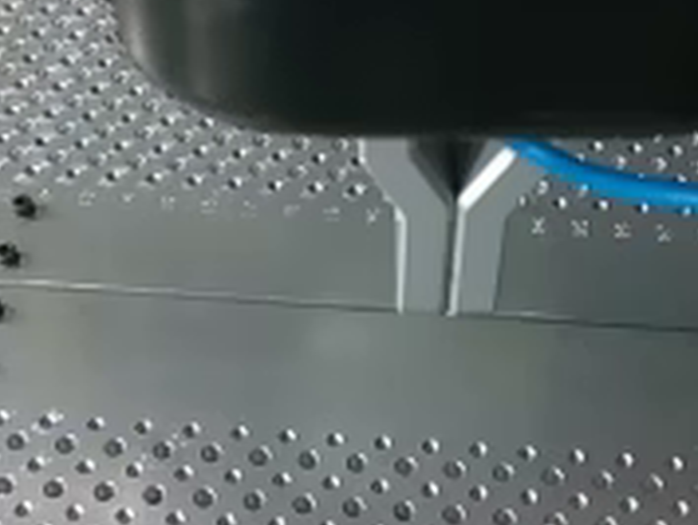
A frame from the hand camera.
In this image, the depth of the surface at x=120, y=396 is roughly 511 millimeters.
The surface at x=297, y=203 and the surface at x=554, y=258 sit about 126 millimeters from each other.
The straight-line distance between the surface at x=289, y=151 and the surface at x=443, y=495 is 202 millimeters.
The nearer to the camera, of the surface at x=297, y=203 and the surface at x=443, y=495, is the surface at x=443, y=495.
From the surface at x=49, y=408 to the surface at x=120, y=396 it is 30 millimeters.
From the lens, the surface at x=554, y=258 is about 561 millimeters away.
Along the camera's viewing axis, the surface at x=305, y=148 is 605 millimeters out.
